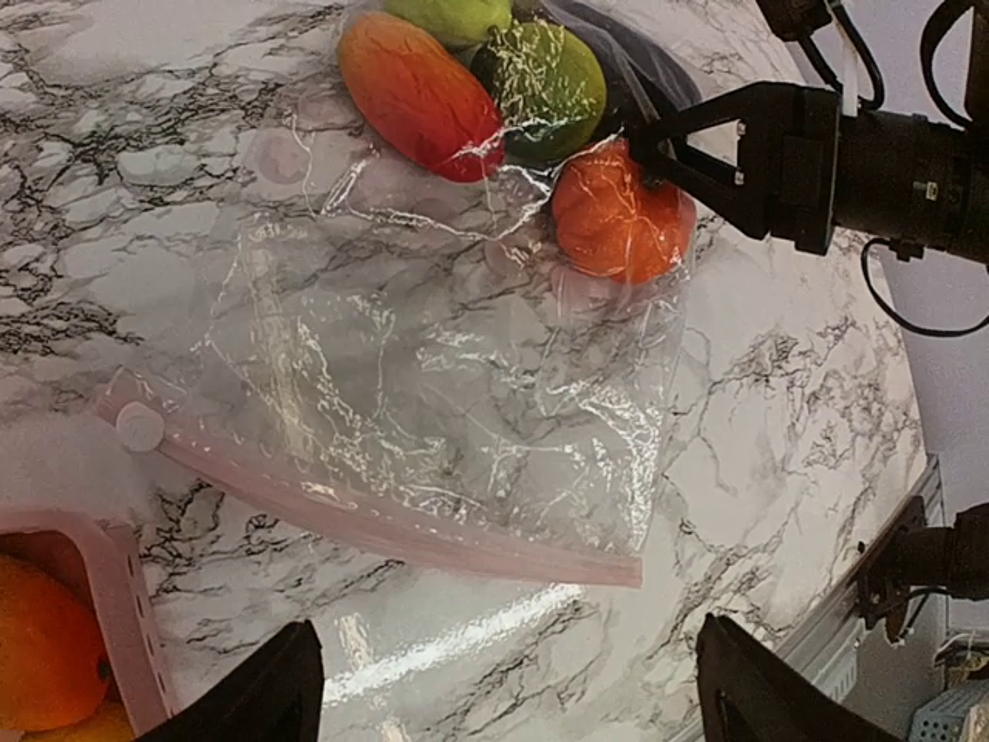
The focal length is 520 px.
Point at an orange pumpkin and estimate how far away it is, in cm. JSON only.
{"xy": [623, 231], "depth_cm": 24.9}
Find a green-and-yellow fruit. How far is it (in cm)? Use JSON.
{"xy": [541, 73], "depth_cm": 21.7}
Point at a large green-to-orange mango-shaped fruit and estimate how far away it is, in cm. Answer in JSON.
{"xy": [430, 108], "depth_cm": 21.1}
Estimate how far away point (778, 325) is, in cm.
37.2
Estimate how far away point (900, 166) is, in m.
0.152
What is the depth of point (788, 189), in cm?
16.9
